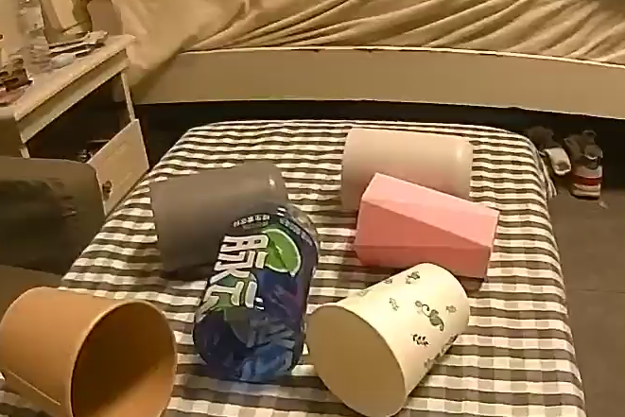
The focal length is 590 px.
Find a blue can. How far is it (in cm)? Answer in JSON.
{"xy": [256, 303], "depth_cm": 31.6}
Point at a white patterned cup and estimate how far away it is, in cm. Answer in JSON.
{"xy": [390, 336], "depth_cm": 29.9}
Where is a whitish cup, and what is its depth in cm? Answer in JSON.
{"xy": [408, 161], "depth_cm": 45.4}
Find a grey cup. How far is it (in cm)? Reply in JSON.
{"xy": [209, 208], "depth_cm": 41.1}
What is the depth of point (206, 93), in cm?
140.6
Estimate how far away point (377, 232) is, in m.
0.409
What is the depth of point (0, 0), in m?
1.157
